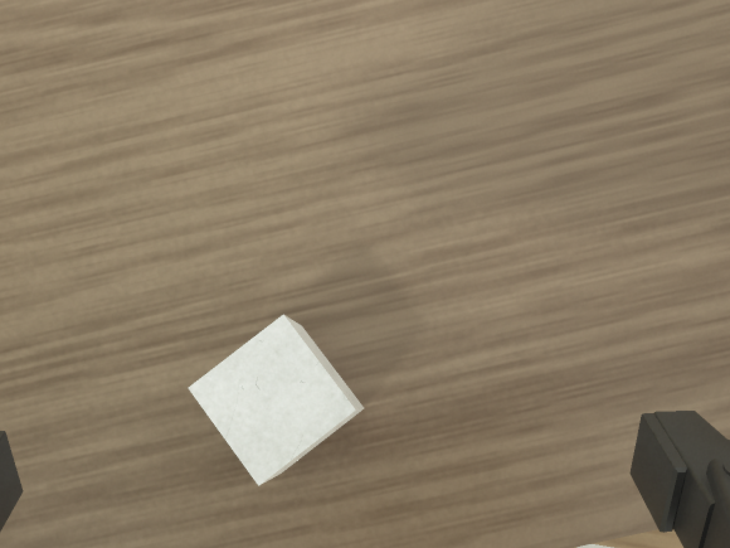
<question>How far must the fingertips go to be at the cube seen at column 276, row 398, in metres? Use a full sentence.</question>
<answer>The gap from the gripper tips to the cube seen at column 276, row 398 is around 0.073 m.</answer>
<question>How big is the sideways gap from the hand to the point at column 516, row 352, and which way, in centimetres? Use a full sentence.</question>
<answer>The horizontal offset in the image from the tool tip to the point at column 516, row 352 is 5.4 cm right.</answer>
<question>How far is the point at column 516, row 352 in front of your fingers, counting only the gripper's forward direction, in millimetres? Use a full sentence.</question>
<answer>The along-axis distance from the fingertips to the point at column 516, row 352 works out to 92 mm.</answer>
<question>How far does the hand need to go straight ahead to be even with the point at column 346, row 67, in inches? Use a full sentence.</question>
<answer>Depth-wise, along the approach, the point at column 346, row 67 lies in front of the fingers by 5.9 in.</answer>
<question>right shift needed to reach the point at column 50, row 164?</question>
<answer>no</answer>
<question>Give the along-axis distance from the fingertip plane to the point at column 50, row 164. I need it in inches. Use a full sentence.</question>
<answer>Only counting the approach direction, the point at column 50, row 164 is forward of the fingertip plane by 5.5 in.</answer>
